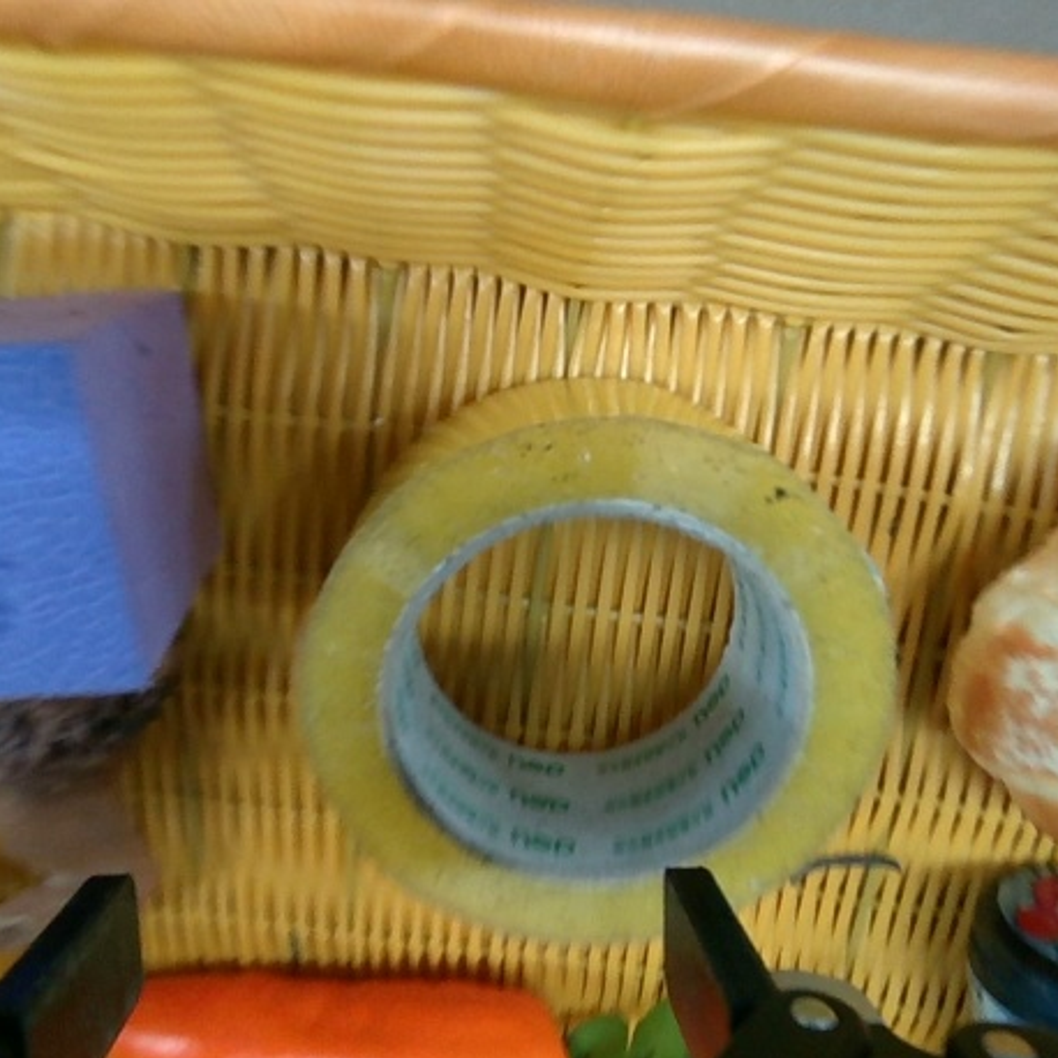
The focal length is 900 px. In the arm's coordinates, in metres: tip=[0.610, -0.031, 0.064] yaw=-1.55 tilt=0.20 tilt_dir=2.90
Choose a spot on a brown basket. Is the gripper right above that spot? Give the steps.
Brown basket: at (911, 259)
Where the gripper would land: (411, 836)
Error right in the picture ~ 0.088 m
Error up in the picture ~ 0.108 m
Picture right, in the arm's axes = (cos(yaw), sin(yaw)) = (cos(-1.55), sin(-1.55)) = (0.021, -1.000)
Picture up, in the arm's axes = (-sin(yaw), cos(yaw)) = (1.000, 0.021)
Move = error right * picture right + error up * picture up = 0.088 * (0.021, -1.000) + 0.108 * (1.000, 0.021) = (0.110, -0.086) m
Target = tip + move = (0.610, -0.031) + (0.110, -0.086) = (0.720, -0.117) m
Length of the move = sqrt(0.110**2 + (-0.086)**2) = 0.140 m
Lined up (within 0.02 m)? 0.140 >= 0.02, so no
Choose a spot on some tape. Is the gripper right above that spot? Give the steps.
Tape: at (532, 842)
Where the gripper would land: (411, 836)
Error right in the picture ~ 0.025 m
Error up in the picture ~ -0.008 m
Picture right, in the arm's axes = (cos(yaw), sin(yaw)) = (cos(-1.55), sin(-1.55)) = (0.021, -1.000)
Picture up, in the arm's axes = (-sin(yaw), cos(yaw)) = (1.000, 0.021)
Move = error right * picture right + error up * picture up = 0.025 * (0.021, -1.000) + (-0.008) * (1.000, 0.021) = (-0.007, -0.025) m
Target = tip + move = (0.610, -0.031) + (-0.007, -0.025) = (0.603, -0.056) m
Length of the move = sqrt((-0.007)**2 + (-0.025)**2) = 0.026 m
Lined up (within 0.02 m)? 0.026 >= 0.02, so no
